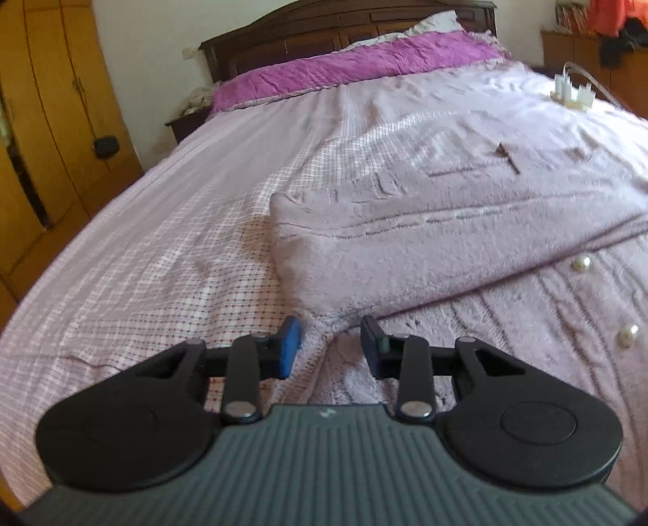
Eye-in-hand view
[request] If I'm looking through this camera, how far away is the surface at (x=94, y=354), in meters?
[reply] 0.20m.
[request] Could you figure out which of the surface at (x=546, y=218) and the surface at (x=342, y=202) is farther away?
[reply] The surface at (x=342, y=202).
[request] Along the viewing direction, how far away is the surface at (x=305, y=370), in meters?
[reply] 0.16m.
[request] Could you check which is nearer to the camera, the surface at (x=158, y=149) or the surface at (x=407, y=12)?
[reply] The surface at (x=407, y=12).
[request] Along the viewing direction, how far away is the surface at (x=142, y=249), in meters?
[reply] 0.35m.
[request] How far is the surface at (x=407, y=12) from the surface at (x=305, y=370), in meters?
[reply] 2.34m.
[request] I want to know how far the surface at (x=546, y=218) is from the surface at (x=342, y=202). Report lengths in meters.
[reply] 0.20m.
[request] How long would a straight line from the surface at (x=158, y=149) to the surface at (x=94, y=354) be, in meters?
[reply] 2.58m.
